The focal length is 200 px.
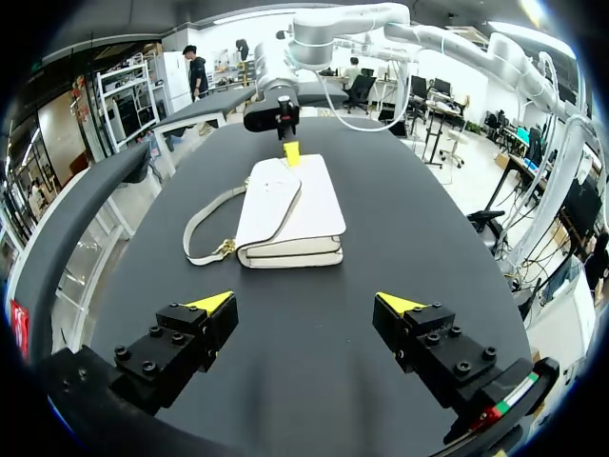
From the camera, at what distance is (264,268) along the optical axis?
0.884 ft

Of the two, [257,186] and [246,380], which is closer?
[246,380]

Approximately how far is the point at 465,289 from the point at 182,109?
98.45 inches

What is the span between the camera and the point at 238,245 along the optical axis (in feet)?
0.780

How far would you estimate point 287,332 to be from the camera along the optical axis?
0.207m

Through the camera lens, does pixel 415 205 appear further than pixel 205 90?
No

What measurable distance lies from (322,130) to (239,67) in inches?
216.03

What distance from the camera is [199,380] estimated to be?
0.156 m

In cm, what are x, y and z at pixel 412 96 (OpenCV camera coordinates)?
(129.9, -156.4, 178.5)

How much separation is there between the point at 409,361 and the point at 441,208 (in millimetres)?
392

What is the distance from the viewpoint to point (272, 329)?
0.209 m

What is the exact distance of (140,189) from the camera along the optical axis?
1.990m

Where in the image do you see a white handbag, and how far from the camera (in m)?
(290,204), 0.268 m

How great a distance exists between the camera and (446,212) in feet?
1.127

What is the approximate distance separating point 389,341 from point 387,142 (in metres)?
0.659

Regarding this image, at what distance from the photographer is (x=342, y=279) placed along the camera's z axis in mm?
255

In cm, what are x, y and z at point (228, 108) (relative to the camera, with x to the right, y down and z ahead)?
(-57.4, -90.6, 126.7)

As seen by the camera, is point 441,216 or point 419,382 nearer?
point 419,382
